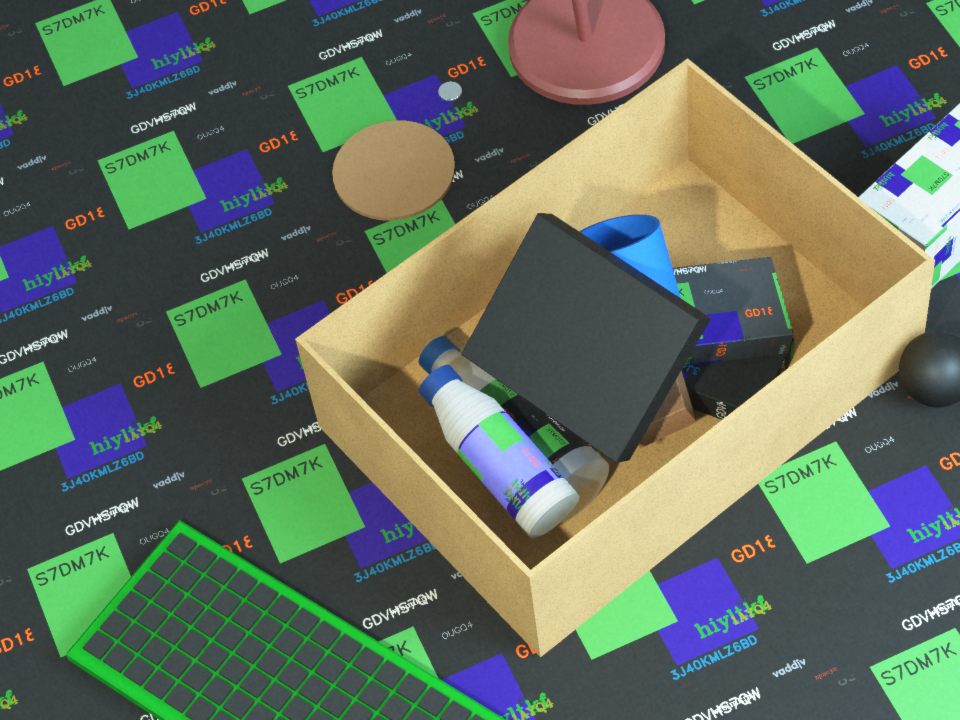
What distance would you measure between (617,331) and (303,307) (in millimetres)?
324

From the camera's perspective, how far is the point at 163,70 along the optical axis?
6.371 feet

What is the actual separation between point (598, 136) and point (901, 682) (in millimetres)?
465

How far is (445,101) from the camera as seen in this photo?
1.897 m

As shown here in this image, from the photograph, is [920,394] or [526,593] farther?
[920,394]

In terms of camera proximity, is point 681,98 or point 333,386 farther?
point 681,98

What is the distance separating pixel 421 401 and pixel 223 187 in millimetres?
274

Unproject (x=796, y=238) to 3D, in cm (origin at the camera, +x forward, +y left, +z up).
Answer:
(176.9, -24.6, 9.4)

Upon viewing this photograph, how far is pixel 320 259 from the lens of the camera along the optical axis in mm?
1818

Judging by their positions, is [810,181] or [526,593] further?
[810,181]

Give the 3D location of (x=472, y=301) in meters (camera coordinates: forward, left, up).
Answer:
(1.756, 0.006, 0.045)

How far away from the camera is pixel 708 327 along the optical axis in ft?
5.492

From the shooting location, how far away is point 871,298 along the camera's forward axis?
5.668ft

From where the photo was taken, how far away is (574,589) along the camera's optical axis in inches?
61.94

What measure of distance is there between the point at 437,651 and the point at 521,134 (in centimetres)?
47.1

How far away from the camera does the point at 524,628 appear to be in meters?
1.599

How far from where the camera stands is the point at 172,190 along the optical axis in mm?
1869

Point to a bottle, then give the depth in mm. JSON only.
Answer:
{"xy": [499, 453], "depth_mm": 1590}
